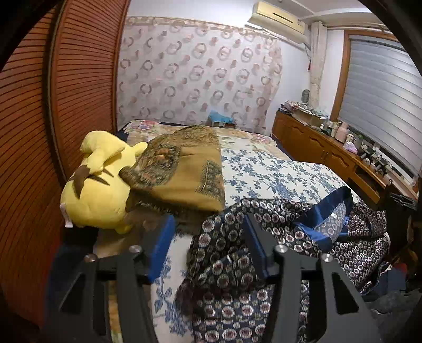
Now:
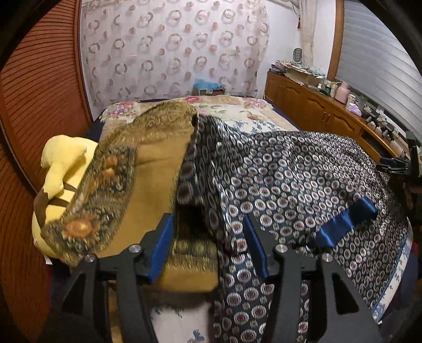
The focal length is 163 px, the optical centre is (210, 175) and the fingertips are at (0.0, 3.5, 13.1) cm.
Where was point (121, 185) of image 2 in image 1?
[169, 164]
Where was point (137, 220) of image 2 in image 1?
[180, 179]
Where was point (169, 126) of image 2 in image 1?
[199, 139]
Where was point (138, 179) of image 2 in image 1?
[180, 163]
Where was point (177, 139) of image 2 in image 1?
[205, 147]
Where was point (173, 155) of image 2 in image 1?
[203, 153]
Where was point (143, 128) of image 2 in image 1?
[182, 138]
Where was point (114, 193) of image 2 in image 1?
[164, 168]
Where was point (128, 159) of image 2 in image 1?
[175, 152]
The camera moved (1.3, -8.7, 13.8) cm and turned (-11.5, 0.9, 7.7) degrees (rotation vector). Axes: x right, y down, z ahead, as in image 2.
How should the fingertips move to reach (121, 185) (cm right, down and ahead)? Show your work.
In image 1: (169, 164)
Lens distortion: noticeable, but triangulation still works here
With the camera's turn undone = (169, 164) rotated by (11.5, -0.9, -7.7) degrees = (162, 136)
Disparity in y = 136 - 185 = -49 px
Pixels from centre = 136 - 175 = -39 px
Depth = (focal length × move down - pixels from centre × move ahead) / disparity = (163 × (-8.7) - (-39) × 13.8) / (-49) = (-1418.1 - (-538.2)) / (-49) = -879.9 / (-49) = 18.0 cm
Right of the camera ≈ -10.9 cm
Down from the camera ≈ 1.2 cm
Offset = (right, down, depth) - fingertips = (-10.9, 1.2, 18.0) - (0.0, 3.5, 13.1) = (-10.9, -2.3, 4.9) cm
Would closing now pinch that exact spot? no
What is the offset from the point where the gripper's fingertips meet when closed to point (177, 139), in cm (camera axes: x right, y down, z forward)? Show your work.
In image 1: (205, 147)
Lens distortion: small
With the camera's turn undone = (205, 147) rotated by (11.5, -0.9, -7.7) degrees = (196, 113)
Disparity in y = 113 - 139 = -26 px
Pixels from centre = 113 - 175 = -62 px
Depth = (focal length × move down - pixels from centre × move ahead) / disparity = (163 × (-8.7) - (-62) × 13.8) / (-26) = (-1418.1 - (-855.6)) / (-26) = -562.5 / (-26) = 21.6 cm
Right of the camera ≈ -4.5 cm
Down from the camera ≈ -5.0 cm
Offset = (right, down, depth) - fingertips = (-4.5, -5.0, 21.6) - (0.0, 3.5, 13.1) = (-4.5, -8.5, 8.5) cm
Would closing now pinch that exact spot? no
